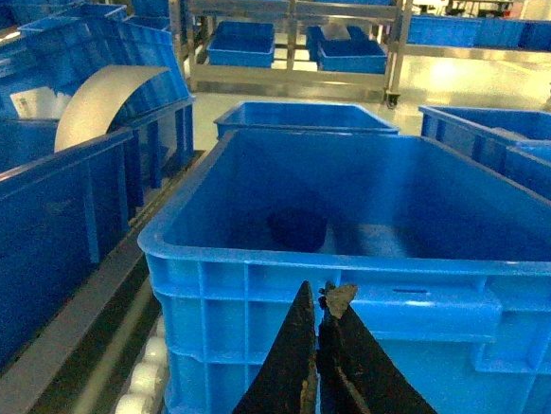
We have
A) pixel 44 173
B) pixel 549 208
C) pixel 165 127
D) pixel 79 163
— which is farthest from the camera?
pixel 165 127

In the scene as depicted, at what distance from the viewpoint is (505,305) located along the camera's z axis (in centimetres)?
21.9

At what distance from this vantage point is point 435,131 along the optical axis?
0.925m

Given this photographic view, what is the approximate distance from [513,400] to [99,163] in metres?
0.497

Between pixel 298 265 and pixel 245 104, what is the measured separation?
0.872m

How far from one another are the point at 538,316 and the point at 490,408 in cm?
8.1

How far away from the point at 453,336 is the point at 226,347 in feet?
0.447

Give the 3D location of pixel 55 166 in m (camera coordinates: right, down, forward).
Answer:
(-0.225, -0.042, 0.397)

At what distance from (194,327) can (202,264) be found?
0.049m

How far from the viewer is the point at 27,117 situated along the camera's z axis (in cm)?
64.8

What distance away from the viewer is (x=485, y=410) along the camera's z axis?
0.853 ft

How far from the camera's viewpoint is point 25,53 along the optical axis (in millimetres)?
610

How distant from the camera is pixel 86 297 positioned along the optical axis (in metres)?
0.419

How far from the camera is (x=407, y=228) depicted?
63.3 cm

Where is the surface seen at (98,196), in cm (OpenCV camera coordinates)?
(-23.0, -1.3, 50.4)

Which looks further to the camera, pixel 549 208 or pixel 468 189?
pixel 468 189

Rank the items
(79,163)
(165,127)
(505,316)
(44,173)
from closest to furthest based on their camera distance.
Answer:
(505,316), (44,173), (79,163), (165,127)

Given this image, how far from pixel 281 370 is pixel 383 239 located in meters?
0.573

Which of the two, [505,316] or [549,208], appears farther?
[549,208]

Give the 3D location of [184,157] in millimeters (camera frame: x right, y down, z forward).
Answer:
(-226, -122, 959)

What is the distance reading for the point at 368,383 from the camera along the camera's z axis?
0.066 metres

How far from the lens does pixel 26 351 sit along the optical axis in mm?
341

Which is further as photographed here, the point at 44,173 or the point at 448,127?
the point at 448,127
